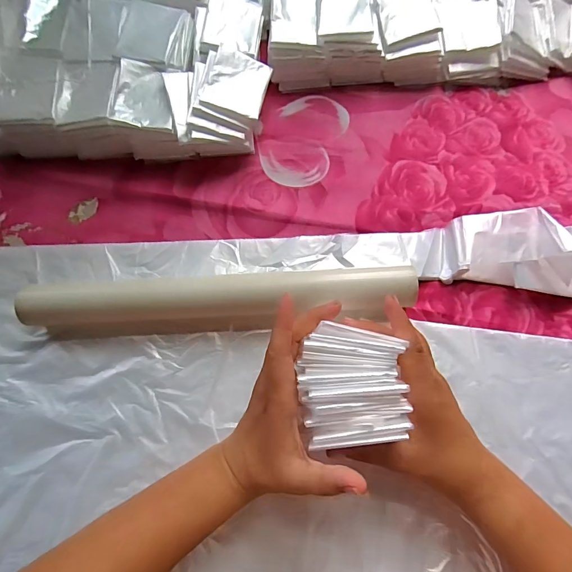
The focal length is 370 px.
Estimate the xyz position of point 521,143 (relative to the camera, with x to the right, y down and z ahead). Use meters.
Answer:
(0.265, -0.160, 0.411)

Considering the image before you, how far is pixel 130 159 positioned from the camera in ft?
1.360

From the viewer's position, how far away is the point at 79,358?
0.348 metres

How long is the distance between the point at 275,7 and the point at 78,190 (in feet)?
1.018

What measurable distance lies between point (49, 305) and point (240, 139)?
24.9cm

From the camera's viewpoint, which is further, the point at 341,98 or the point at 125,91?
the point at 341,98

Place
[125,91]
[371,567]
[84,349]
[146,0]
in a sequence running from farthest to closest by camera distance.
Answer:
[146,0] > [125,91] > [84,349] > [371,567]

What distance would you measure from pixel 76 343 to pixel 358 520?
30.2 cm

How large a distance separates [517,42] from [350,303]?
37.0 cm

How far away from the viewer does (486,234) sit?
35.0 cm

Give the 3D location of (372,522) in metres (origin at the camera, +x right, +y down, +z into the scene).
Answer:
(0.070, 0.192, 0.297)

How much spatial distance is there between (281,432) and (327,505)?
0.111 meters

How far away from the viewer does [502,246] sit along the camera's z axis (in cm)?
34.7

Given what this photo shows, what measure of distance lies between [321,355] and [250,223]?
19.4 centimetres

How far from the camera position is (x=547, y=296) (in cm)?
35.6

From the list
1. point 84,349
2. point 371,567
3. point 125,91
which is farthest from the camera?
point 125,91

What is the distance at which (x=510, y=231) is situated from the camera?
1.145 feet

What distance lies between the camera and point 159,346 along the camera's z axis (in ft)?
1.141

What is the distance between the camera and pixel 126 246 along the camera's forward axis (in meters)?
0.382

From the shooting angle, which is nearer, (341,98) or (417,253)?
(417,253)

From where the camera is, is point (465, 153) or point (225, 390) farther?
point (465, 153)

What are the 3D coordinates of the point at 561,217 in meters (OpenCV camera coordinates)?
(0.284, -0.070, 0.377)

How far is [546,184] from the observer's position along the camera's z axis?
39.0 cm
